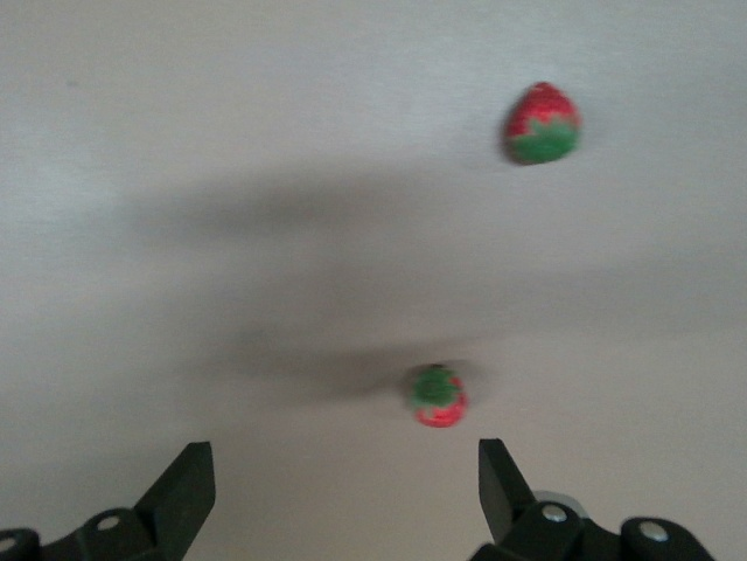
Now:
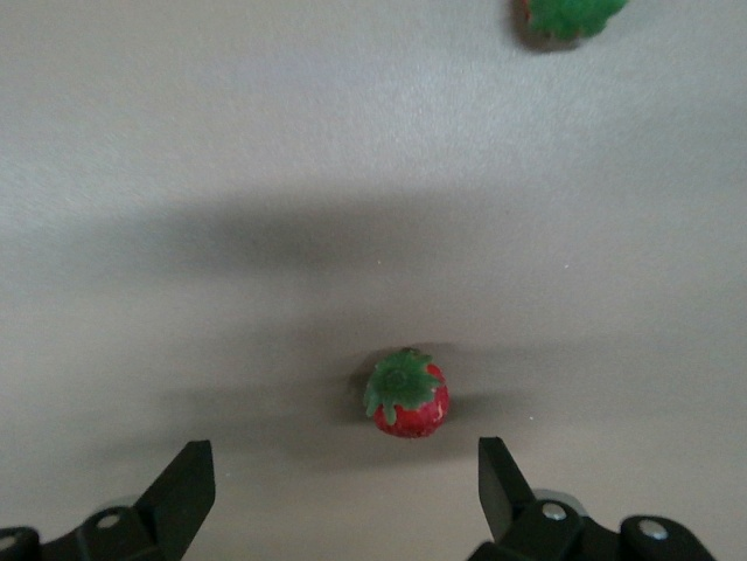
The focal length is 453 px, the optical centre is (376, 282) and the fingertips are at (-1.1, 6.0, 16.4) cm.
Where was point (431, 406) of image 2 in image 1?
[452, 406]
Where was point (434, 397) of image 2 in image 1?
[454, 401]
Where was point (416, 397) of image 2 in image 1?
[442, 400]
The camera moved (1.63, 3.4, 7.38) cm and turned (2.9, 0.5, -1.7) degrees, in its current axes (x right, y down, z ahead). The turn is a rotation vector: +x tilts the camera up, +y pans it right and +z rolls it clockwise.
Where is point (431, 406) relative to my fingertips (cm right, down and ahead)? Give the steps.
Same point in image 1: (452, 406)
Lens distortion: small
Corrected for the turn = (452, 406) rotated by (-2.9, -0.5, 1.7) degrees = (445, 433)
Disparity in y = 433 - 406 = 27 px
Pixels from centre = 433 - 282 = 151 px
Depth = (focal length * move down - pixels from centre * move ahead) / disparity = (453 * 3.4 - 151 * 7.38) / 27 = (1540.2 - 1114.38) / 27 = 425.82 / 27 = 15.8 cm
Right of the camera = (x - centre x) * depth / focal length = (431 - 376) * 15.8 / 453 = 1.9 cm
Down from the camera = (y - centre y) * depth / focal length = (406 - 282) * 15.8 / 453 = 4.3 cm
Offset = (right, down, depth) - fingertips = (1.9, 4.3, 15.8) - (-1.1, 6.0, 16.4) = (3.0, -1.7, -0.6) cm
Would closing now pinch that exact spot? maybe
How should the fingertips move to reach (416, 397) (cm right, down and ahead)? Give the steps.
Same point in image 1: (442, 400)
Lens distortion: small
Corrected for the turn = (442, 400) rotated by (-2.9, -0.5, 1.7) degrees = (435, 427)
Disparity in y = 427 - 397 = 30 px
Pixels from centre = 427 - 282 = 145 px
Depth = (focal length * move down - pixels from centre * move ahead) / disparity = (453 * 3.4 - 145 * 7.38) / 30 = (1540.2 - 1070.1) / 30 = 470.1 / 30 = 15.7 cm
Right of the camera = (x - centre x) * depth / focal length = (416 - 376) * 15.7 / 453 = 1.4 cm
Down from the camera = (y - centre y) * depth / focal length = (397 - 282) * 15.7 / 453 = 4.0 cm
Offset = (right, down, depth) - fingertips = (1.4, 4.0, 15.7) - (-1.1, 6.0, 16.4) = (2.5, -2.0, -0.7) cm
Would closing now pinch that exact spot? no
